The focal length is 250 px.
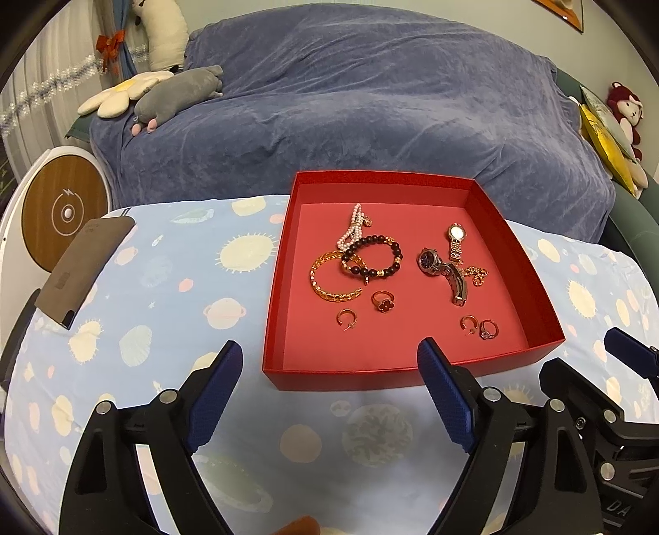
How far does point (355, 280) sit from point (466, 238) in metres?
0.157

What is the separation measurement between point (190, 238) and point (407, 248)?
265mm

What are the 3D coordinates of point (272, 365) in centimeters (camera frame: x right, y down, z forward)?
(-3.9, 6.0, 16.3)

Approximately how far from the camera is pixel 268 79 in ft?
2.727

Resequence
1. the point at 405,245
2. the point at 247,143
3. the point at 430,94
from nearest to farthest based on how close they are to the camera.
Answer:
the point at 405,245 < the point at 247,143 < the point at 430,94

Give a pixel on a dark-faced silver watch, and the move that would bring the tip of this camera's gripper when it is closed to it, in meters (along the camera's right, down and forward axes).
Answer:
(443,272), offset (0.117, -0.039, 0.117)

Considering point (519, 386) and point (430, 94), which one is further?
point (430, 94)

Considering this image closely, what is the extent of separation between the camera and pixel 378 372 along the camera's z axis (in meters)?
0.142

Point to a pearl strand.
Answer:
(352, 229)

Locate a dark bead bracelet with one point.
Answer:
(373, 257)

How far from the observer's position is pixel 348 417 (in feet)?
0.546

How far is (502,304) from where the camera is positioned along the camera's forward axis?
22.2 cm

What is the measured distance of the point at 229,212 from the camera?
318 millimetres

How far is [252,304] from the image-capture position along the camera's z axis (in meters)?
0.230

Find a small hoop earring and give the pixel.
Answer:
(346, 318)

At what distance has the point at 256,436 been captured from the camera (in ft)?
0.510

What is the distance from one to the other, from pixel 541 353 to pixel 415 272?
5.93 inches

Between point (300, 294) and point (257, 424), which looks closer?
point (257, 424)

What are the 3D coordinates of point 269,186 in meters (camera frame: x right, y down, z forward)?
(-0.190, -0.281, 0.746)

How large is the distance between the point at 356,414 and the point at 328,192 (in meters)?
0.254

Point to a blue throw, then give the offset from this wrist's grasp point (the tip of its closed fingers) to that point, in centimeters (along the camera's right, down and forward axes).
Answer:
(371,103), offset (12.6, -57.5, 52.6)

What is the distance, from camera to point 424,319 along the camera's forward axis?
0.218 m

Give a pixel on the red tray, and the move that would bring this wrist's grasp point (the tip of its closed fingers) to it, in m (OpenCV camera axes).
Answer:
(350, 377), offset (0.012, 0.027, 0.017)
